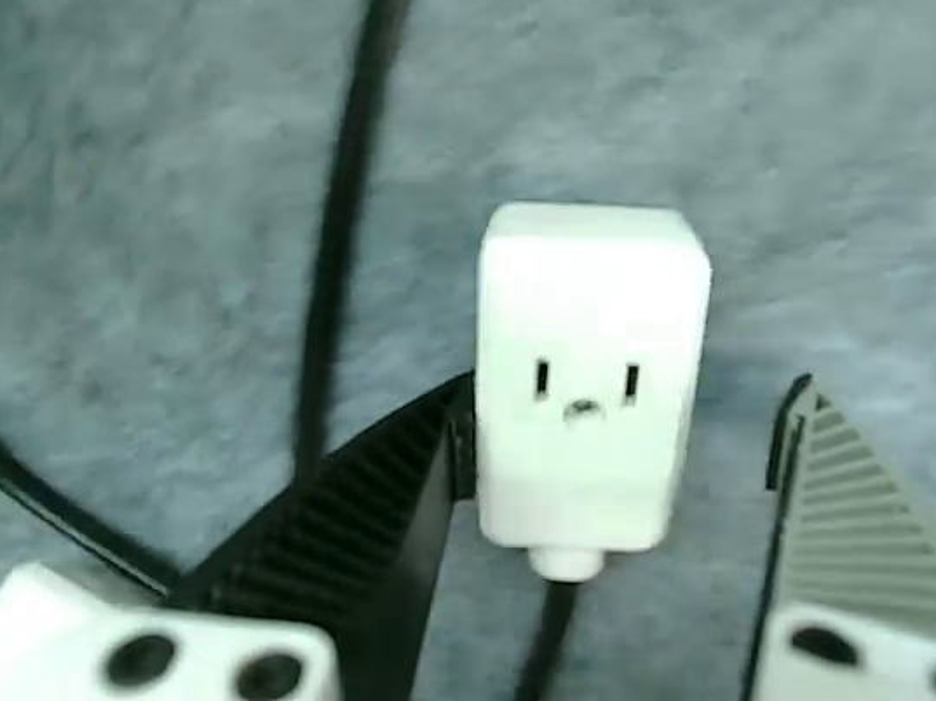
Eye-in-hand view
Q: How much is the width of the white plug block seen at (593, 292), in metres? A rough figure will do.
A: ~0.03 metres
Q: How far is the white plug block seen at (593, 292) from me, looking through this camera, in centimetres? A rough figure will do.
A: ~11 centimetres
